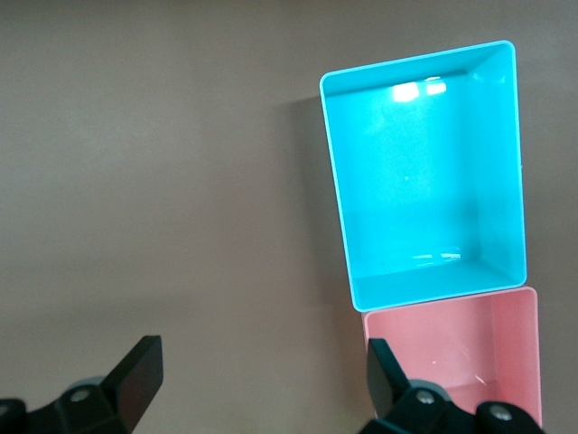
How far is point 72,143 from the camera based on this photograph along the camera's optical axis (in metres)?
0.545

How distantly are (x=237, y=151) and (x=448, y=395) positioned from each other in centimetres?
56.2

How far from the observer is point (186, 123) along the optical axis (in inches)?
21.19

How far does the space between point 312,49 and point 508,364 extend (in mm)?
596

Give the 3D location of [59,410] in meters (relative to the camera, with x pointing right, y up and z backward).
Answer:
(-0.067, -0.055, -0.100)

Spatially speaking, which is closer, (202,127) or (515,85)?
(515,85)

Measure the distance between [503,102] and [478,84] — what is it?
63mm

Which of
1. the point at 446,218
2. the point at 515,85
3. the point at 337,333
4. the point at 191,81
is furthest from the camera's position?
the point at 337,333

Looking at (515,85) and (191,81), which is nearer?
(515,85)

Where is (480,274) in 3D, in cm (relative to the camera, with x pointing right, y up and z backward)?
(28.7, -8.5, -52.8)

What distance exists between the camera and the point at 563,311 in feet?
1.931

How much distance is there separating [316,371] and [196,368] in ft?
0.696

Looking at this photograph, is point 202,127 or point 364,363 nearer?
point 202,127

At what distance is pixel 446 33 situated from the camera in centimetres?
51.2

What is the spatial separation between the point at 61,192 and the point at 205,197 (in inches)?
9.18

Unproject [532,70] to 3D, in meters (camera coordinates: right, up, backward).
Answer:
(0.362, 0.223, -0.520)

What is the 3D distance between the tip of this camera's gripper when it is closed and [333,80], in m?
0.381

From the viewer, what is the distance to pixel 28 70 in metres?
0.526

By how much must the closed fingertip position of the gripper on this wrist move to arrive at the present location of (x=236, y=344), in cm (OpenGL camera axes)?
(-8.5, -15.8, -44.1)

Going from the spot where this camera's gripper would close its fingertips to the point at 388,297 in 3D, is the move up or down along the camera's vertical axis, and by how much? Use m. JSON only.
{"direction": "down", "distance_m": 0.054}

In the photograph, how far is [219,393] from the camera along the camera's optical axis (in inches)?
24.55

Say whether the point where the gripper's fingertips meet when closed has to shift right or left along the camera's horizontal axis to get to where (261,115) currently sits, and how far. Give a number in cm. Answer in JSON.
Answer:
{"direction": "left", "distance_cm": 3.5}

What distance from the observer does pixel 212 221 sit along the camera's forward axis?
0.566 m

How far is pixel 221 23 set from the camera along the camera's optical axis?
51.1 cm

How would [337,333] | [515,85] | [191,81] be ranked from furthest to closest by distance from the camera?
[337,333] > [191,81] > [515,85]

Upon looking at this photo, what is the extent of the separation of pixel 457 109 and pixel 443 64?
0.281ft

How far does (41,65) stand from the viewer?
0.524 metres
